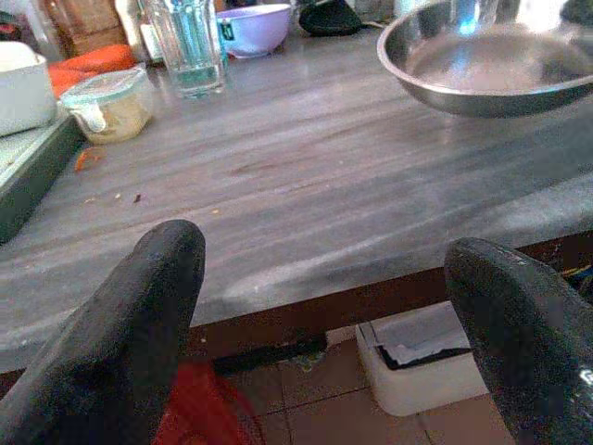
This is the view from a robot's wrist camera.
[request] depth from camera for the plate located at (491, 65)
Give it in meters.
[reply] roughly 0.275 meters
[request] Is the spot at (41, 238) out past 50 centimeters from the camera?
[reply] no
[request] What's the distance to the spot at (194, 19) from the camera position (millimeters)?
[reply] roughly 397 millimeters
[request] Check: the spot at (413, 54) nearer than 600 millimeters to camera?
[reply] yes
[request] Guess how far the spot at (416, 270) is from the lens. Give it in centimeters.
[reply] roughly 16.7 centimeters
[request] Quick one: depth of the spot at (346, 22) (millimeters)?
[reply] roughly 617 millimeters
